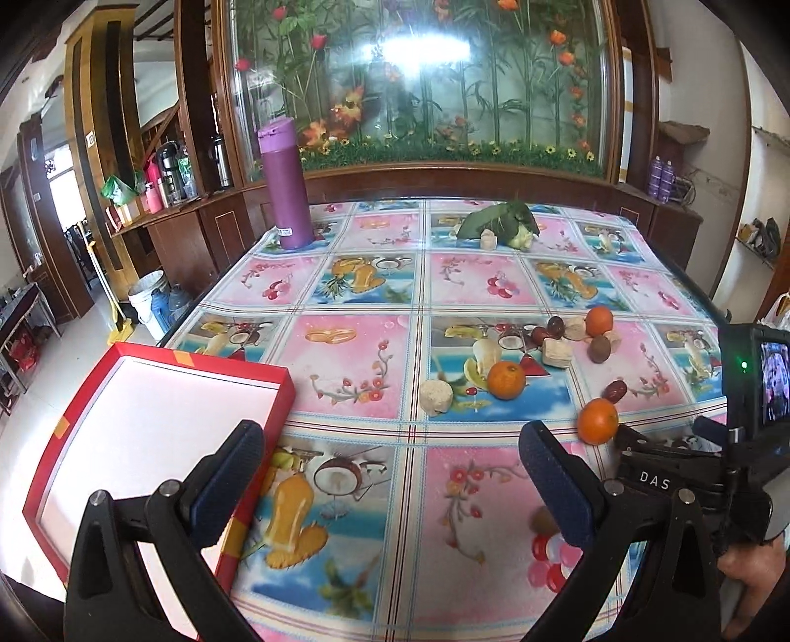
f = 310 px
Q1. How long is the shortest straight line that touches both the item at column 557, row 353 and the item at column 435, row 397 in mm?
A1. 89

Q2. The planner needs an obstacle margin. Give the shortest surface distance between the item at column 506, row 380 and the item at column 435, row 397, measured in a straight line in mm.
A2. 30

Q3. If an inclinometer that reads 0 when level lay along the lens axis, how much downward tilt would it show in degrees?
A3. 38

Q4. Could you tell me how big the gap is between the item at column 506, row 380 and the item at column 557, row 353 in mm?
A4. 37

